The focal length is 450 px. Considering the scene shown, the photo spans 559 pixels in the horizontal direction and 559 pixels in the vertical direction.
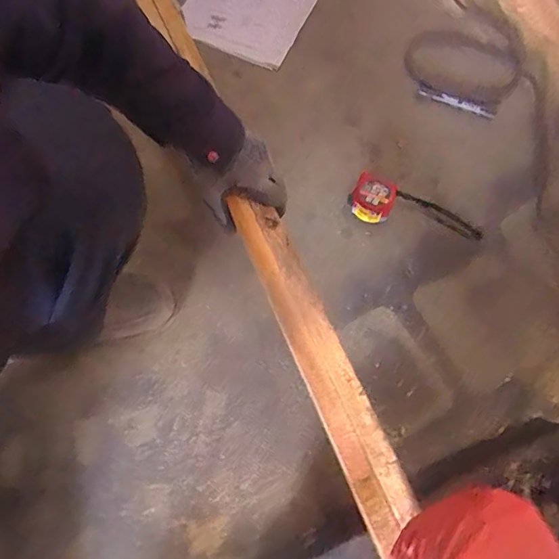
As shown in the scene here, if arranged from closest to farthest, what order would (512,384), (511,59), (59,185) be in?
(59,185)
(512,384)
(511,59)

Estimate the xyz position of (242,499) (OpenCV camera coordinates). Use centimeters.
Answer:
(-4.7, 28.1, 57.9)

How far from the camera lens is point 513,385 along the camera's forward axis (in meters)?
0.63

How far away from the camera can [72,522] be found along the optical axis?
1.874ft

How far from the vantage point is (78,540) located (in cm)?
56.2

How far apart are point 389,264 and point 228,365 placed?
0.28m

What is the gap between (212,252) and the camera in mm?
681

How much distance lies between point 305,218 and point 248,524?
1.378ft

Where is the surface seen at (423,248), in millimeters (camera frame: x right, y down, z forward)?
(219, -47, 687)

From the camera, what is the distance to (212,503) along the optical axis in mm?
581

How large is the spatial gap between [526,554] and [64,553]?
0.52 meters

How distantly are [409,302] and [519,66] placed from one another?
475mm

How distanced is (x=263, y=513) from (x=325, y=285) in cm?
31.2

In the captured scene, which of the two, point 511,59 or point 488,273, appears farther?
point 511,59

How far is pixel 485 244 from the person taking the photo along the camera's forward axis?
0.69 meters

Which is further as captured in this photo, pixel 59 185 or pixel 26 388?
pixel 26 388

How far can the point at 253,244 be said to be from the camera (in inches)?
22.10

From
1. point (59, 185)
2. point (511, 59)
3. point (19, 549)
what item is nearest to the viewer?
point (59, 185)

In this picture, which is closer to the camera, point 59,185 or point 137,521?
point 59,185

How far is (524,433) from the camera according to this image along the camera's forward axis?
1.861 feet

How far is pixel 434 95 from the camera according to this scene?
769mm

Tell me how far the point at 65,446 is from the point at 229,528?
0.798 feet

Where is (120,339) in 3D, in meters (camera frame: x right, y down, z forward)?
(-0.222, 0.083, 0.631)
